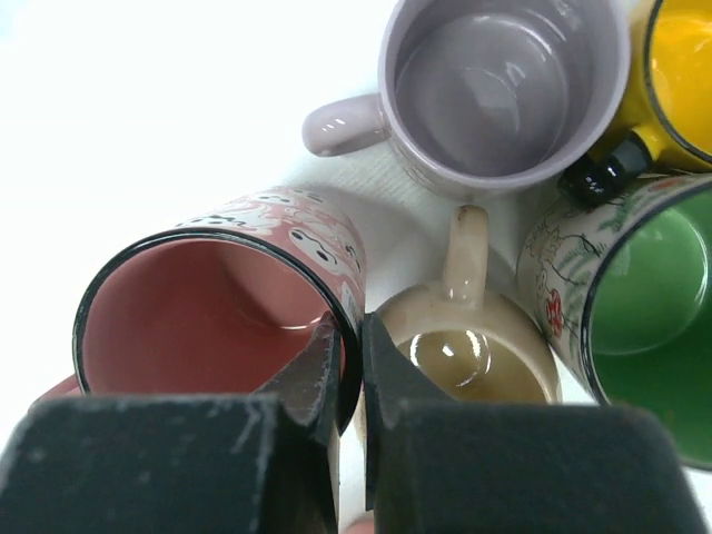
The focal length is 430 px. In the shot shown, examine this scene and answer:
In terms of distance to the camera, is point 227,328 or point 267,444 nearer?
point 267,444

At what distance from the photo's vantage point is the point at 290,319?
20.8 cm

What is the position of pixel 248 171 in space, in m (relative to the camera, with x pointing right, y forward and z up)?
(-0.068, 0.269, 0.061)

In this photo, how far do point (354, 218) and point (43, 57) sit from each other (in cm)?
22.9

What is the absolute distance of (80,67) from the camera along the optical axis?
0.276 meters

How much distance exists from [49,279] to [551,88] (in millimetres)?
349

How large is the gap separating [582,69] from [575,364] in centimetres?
12.9

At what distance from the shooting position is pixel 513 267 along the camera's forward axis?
0.831 ft

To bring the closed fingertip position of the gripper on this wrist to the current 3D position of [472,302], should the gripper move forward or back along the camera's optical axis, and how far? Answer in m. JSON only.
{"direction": "forward", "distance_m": 0.035}

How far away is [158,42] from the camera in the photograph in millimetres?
265

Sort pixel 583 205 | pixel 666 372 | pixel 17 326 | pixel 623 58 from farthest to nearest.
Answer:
pixel 17 326 > pixel 666 372 > pixel 583 205 > pixel 623 58

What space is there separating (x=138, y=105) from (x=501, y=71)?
0.727 ft

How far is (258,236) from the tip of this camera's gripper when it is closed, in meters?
0.047

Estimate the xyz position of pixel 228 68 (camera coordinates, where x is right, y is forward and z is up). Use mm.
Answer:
(-78, 261, 122)

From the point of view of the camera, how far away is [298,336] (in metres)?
0.207

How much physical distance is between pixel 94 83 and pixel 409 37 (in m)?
0.210

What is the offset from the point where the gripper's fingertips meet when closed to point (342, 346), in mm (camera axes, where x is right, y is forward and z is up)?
(-3, -30, -3)

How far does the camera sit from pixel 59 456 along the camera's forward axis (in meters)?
0.031

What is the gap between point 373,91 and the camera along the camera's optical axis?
249 millimetres

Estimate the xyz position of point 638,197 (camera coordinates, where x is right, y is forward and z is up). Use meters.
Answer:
(0.101, 0.155, 0.026)

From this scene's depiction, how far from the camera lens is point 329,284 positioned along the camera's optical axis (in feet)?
0.408

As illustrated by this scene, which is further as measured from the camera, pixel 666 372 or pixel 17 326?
pixel 17 326

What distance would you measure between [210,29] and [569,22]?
19.8 centimetres

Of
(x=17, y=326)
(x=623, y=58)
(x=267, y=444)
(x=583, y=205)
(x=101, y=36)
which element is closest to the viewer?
(x=267, y=444)

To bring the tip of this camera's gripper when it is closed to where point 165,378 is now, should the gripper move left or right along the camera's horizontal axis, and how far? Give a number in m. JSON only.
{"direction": "left", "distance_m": 0.069}

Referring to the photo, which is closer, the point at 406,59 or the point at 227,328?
the point at 227,328

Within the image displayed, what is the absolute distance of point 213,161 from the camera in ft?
0.892
